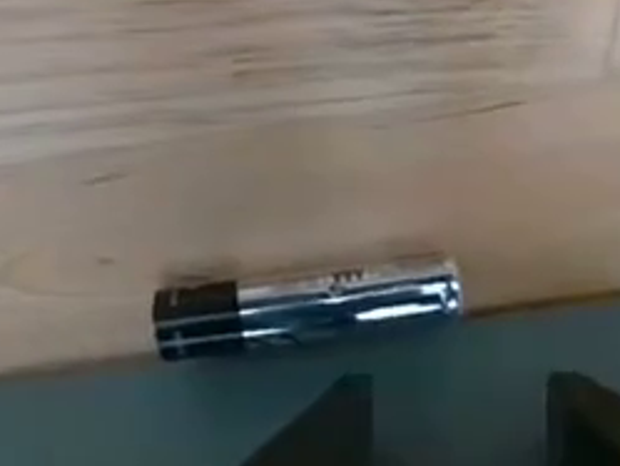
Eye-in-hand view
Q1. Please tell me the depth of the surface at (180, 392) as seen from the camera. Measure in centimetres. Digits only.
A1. 11.0

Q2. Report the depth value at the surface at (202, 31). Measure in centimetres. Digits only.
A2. 8.8

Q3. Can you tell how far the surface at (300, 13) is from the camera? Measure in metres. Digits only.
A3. 0.087

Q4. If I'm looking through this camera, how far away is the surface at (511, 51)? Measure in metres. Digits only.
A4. 0.093

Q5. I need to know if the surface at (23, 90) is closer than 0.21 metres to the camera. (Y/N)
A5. Y

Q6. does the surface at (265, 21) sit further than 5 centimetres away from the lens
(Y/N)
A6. Y

